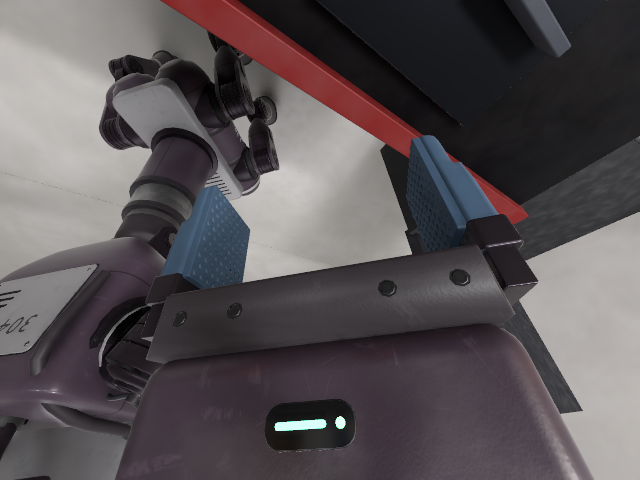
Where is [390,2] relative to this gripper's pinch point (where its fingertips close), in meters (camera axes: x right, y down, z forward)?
(0.068, -0.197, 0.096)

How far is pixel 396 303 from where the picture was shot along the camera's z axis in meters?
0.060

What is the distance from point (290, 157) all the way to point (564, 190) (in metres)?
1.279

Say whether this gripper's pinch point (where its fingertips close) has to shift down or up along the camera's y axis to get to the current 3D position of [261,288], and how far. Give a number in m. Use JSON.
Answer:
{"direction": "down", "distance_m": 0.040}

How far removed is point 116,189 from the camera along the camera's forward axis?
1.619 meters

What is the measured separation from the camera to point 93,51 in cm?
102.8

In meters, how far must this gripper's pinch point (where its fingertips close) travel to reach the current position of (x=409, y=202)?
0.050

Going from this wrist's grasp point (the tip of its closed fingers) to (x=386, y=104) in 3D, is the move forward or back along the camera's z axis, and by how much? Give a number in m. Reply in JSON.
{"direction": "forward", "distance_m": 0.185}

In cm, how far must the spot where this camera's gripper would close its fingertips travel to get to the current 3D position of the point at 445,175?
6.3

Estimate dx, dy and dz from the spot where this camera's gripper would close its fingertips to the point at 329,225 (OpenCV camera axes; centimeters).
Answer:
(8.3, -9.8, 191.9)

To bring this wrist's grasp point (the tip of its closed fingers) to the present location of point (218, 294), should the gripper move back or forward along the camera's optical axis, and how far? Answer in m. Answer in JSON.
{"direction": "back", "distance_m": 0.055}

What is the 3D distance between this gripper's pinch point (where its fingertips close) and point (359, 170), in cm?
156.4

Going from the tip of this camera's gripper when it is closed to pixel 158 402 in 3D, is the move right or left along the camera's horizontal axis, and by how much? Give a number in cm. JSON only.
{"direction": "left", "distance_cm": 3.8}

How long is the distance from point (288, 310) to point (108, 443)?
0.510 metres

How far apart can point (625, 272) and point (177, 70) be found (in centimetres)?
251.7

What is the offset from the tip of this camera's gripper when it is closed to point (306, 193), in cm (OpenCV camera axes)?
(-9.7, -31.2, 161.4)

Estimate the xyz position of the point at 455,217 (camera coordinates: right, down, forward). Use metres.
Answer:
(0.044, -0.007, 0.078)

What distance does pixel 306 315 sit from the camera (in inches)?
2.48

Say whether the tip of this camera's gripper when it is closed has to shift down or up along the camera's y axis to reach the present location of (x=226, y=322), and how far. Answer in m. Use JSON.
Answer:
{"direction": "down", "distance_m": 0.049}

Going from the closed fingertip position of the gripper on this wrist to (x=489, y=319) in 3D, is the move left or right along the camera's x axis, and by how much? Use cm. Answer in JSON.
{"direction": "right", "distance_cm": 4.0}
